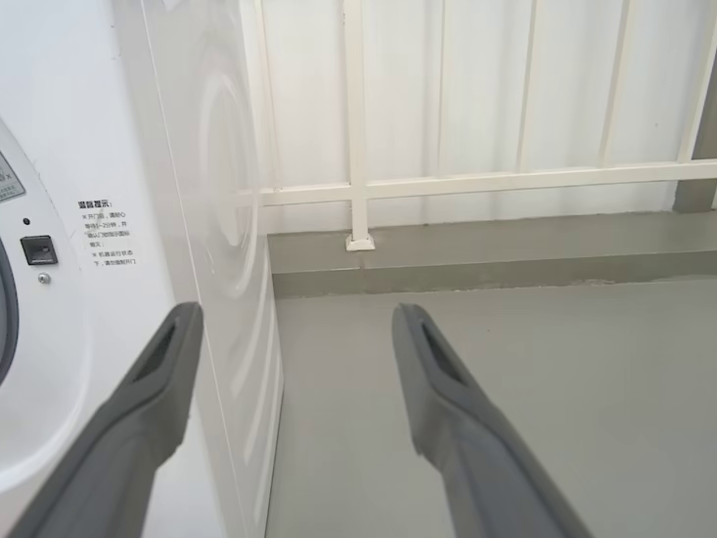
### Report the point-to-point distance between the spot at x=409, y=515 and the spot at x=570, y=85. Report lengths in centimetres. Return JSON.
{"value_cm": 115.8}

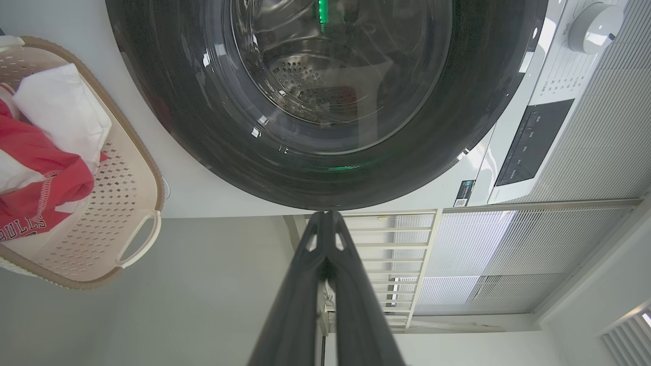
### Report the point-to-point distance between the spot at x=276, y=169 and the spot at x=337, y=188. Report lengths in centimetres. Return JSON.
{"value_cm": 11.0}

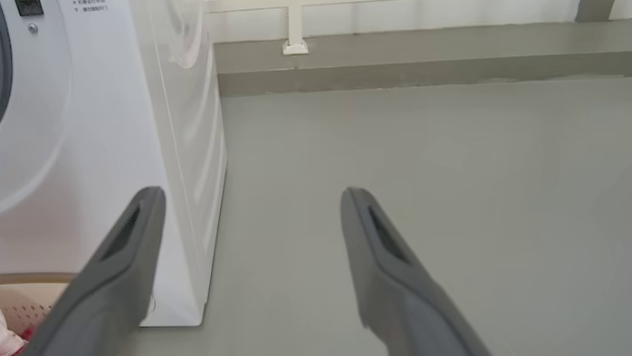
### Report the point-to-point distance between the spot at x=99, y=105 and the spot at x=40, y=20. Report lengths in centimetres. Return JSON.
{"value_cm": 9.6}

